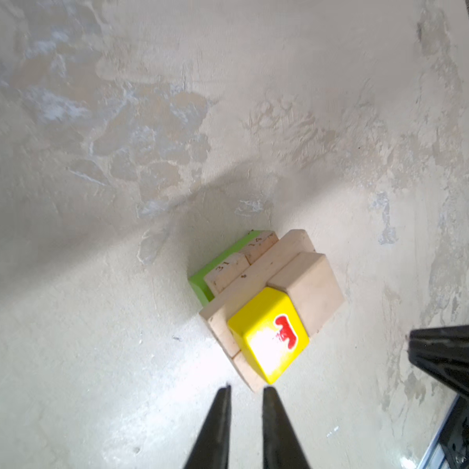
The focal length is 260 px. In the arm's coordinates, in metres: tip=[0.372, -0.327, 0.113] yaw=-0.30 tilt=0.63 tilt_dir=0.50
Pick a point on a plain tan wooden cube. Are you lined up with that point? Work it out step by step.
Plain tan wooden cube: at (306, 279)
Going straight down, the gripper lands at: (206, 331)
Offset right in the picture ≈ 0.047 m
Offset up in the picture ≈ 0.024 m
Picture right, in the arm's axes = (cos(yaw), sin(yaw)) = (cos(-0.30), sin(-0.30)) = (0.955, -0.296)
Picture up, in the arm's axes = (-sin(yaw), cos(yaw)) = (0.296, 0.955)
Move = offset right × picture right + offset up × picture up = 0.047 × (0.955, -0.296) + 0.024 × (0.296, 0.955) = (0.052, 0.009) m
Target = tip + move = (0.372, -0.327) + (0.052, 0.009) = (0.424, -0.318) m
Length of the move = √(0.052² + 0.009²) = 0.053 m
Lined up (within 0.02 m)? 0.053 ≥ 0.02, so no
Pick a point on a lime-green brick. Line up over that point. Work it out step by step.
Lime-green brick: at (199, 289)
Going straight down, the gripper lands at: (206, 331)
Offset right in the picture ≈ 0.007 m (measured in the arm's xy plane; from this camera angle, the point appears left of the landing spot)
Offset up in the picture ≈ 0.013 m
Picture right, in the arm's axes = (cos(yaw), sin(yaw)) = (cos(-0.30), sin(-0.30)) = (0.955, -0.296)
Picture up, in the arm's axes = (-sin(yaw), cos(yaw)) = (0.296, 0.955)
Move = offset right × picture right + offset up × picture up = 0.007 × (0.955, -0.296) + 0.013 × (0.296, 0.955) = (0.011, 0.010) m
Target = tip + move = (0.372, -0.327) + (0.011, 0.010) = (0.383, -0.317) m
Length of the move = √(0.011² + 0.010²) = 0.015 m
Lined up before moving (within 0.02 m)? 0.015 < 0.02, so yes
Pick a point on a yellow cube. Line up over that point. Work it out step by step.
Yellow cube: at (267, 328)
Going straight down, the gripper lands at: (206, 331)
Offset right in the picture ≈ 0.024 m
Offset up in the picture ≈ 0.005 m
Picture right, in the arm's axes = (cos(yaw), sin(yaw)) = (cos(-0.30), sin(-0.30)) = (0.955, -0.296)
Picture up, in the arm's axes = (-sin(yaw), cos(yaw)) = (0.296, 0.955)
Move = offset right × picture right + offset up × picture up = 0.024 × (0.955, -0.296) + 0.005 × (0.296, 0.955) = (0.024, -0.002) m
Target = tip + move = (0.372, -0.327) + (0.024, -0.002) = (0.396, -0.329) m
Length of the move = √(0.024² + (-0.002)²) = 0.024 m
Lined up before moving (within 0.02 m)? 0.024 ≥ 0.02, so no
